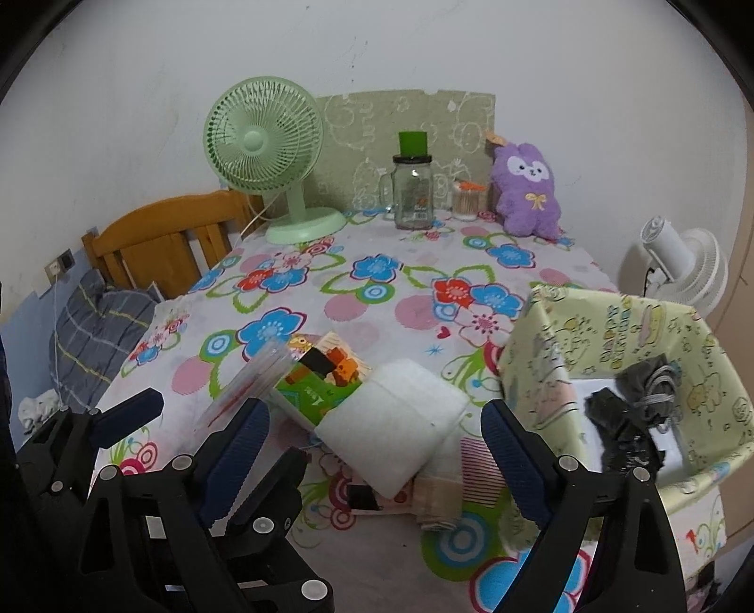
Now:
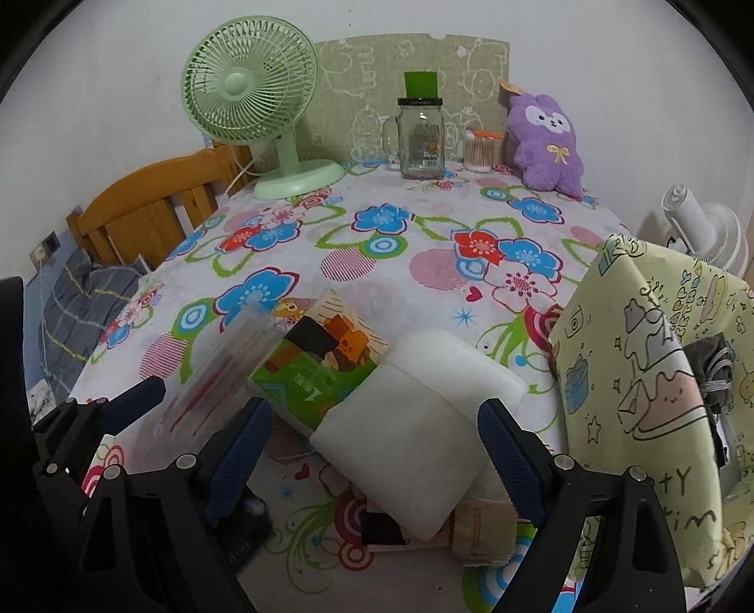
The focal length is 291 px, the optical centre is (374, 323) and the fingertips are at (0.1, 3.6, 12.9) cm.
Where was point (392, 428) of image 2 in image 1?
[371, 426]
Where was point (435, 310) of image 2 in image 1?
[411, 345]
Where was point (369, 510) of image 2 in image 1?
[354, 484]
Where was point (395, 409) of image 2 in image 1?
[373, 412]
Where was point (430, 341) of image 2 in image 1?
[400, 366]
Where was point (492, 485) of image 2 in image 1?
[444, 468]
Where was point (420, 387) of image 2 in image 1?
[391, 397]
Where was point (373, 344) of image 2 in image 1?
[361, 369]
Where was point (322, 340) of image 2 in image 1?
[324, 364]
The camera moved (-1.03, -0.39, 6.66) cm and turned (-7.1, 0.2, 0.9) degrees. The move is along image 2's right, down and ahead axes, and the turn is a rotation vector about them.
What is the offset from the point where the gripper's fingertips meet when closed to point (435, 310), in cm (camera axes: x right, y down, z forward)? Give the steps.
Match in image 1: (411, 345)
Lens distortion: small
With the camera's turn undone = (411, 345) rotated by (7.1, -0.2, -0.9) degrees = (410, 308)
Disparity in x = 410 - 435 = -25 px
Pixels from centre = 410 - 374 = 36 px
Depth = (focal length * move right - pixels from centre * move ahead) / disparity = (291 * (-1.03) - 36 * 6.66) / (-25) = (-299.73 - 239.76) / (-25) = -539.49 / (-25) = 21.6 cm
Right of the camera = (x - centre x) * depth / focal length = (435 - 374) * 21.6 / 291 = 4.5 cm
Down from the camera = (y - centre y) * depth / focal length = (310 - 323) * 21.6 / 291 = -1.0 cm
Offset = (right, down, depth) - fingertips = (4.5, -1.0, 21.6) - (0.1, 3.6, 12.9) = (4.4, -4.6, 8.7) cm
Would closing now pinch that exact spot? no
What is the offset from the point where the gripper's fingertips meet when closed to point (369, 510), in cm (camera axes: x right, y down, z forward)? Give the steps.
Match in image 1: (354, 484)
Lens distortion: significant, but it mostly cancels in the depth
With the camera's turn undone = (354, 484) rotated by (7.1, -0.2, -0.9) degrees = (356, 440)
Disparity in y = 440 - 510 = -70 px
Pixels from centre = 440 - 323 = 117 px
Depth = (focal length * move down - pixels from centre * move ahead) / disparity = (291 * (-0.39) - 117 * 6.66) / (-70) = (-113.49 - 779.22) / (-70) = -892.71 / (-70) = 12.8 cm
Right of the camera ~ -0.3 cm
Down from the camera ~ 9.7 cm
Offset = (right, down, depth) - fingertips = (-0.3, 9.7, 12.8) - (0.1, 3.6, 12.9) = (-0.4, 6.1, -0.1) cm
Would closing now pinch that exact spot? no
